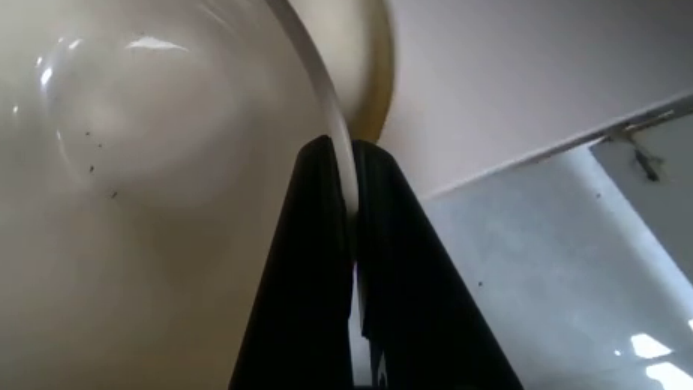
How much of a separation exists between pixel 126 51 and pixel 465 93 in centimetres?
14.6

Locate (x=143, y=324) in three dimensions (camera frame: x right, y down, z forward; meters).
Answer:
(-0.074, 0.047, 0.175)

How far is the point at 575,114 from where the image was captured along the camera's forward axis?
215 mm

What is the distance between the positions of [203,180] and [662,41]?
193 mm

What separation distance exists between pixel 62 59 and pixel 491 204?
534 millimetres

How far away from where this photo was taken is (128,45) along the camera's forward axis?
0.176 metres

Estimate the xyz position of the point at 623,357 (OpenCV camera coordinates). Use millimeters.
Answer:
(310, 183, 588)

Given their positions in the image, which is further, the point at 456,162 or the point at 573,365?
the point at 573,365

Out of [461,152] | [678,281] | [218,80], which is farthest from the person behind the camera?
[678,281]

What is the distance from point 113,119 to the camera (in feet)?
0.602

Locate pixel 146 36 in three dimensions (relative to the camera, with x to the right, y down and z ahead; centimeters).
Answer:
(-7.4, -5.9, 17.4)

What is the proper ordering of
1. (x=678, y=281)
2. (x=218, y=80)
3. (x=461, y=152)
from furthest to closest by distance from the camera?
(x=678, y=281)
(x=461, y=152)
(x=218, y=80)

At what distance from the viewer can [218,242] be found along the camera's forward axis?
183 millimetres

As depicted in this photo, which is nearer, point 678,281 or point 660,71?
point 660,71

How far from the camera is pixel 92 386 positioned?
0.528 ft

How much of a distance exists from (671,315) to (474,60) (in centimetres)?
49.8

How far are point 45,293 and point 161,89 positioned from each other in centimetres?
8.7

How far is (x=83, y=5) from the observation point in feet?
0.540

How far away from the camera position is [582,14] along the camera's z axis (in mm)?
213

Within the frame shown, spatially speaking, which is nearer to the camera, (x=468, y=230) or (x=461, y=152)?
(x=461, y=152)

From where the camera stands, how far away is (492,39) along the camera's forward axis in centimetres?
22.3

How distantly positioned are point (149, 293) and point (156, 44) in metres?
0.093

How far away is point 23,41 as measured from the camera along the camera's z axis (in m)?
0.168
